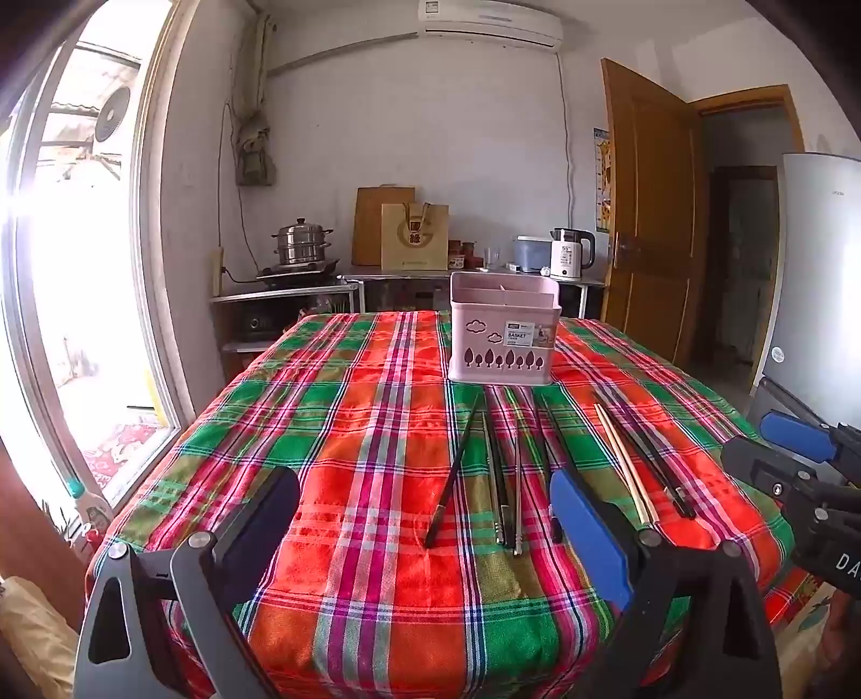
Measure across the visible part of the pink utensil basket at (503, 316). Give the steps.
Real size ≈ 13.8 cm
Edges: (452, 327), (556, 330)
Size in the image = √((556 − 452)² + (330 − 327)²) = 104 px
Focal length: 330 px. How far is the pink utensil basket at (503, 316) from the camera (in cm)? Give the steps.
Depth = focal length × real size ÷ size in the image = 330 × 13.8 ÷ 104 = 43.8 cm
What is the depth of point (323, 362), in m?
0.504
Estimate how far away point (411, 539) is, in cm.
21.6
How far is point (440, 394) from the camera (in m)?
0.412
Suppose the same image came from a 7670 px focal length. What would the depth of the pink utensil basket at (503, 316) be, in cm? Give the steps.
Depth = focal length × real size ÷ size in the image = 7670 × 13.8 ÷ 104 = 1017.8 cm
